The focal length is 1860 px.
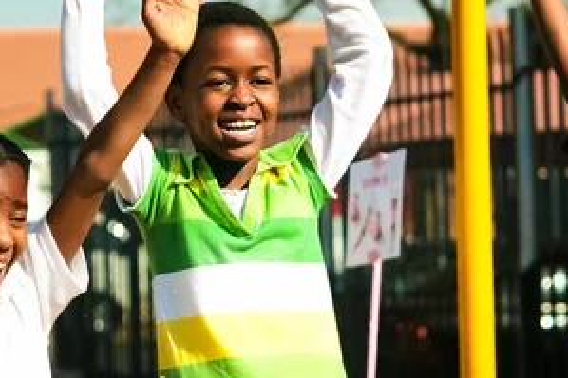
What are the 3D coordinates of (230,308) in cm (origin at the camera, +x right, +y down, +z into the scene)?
(-10, 23, 363)

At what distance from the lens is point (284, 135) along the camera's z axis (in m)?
12.6

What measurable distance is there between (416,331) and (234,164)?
23.1 feet

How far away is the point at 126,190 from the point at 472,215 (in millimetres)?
897

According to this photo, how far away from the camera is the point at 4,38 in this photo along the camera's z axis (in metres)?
46.6

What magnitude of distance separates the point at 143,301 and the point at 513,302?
6.07 meters

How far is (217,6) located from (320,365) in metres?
0.76

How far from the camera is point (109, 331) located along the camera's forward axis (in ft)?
50.8

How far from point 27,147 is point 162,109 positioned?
3242 mm

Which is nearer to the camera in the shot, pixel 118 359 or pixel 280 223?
pixel 280 223

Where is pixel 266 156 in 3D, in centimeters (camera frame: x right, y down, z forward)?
(-3, -7, 381)

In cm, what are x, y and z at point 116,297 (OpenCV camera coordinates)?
(-138, 89, 1542)

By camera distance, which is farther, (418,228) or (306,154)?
(418,228)

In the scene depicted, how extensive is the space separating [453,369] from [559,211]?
1.50 meters

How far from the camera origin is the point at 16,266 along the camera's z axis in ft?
11.4

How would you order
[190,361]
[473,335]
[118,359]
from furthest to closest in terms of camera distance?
1. [118,359]
2. [190,361]
3. [473,335]

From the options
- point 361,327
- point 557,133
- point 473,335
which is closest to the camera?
point 473,335

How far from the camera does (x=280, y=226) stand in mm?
3711

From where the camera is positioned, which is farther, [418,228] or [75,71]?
[418,228]

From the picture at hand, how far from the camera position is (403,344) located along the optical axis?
10.8 m

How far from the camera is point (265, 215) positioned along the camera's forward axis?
3709mm

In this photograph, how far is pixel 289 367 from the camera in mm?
3612

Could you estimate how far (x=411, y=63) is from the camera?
10.8 meters
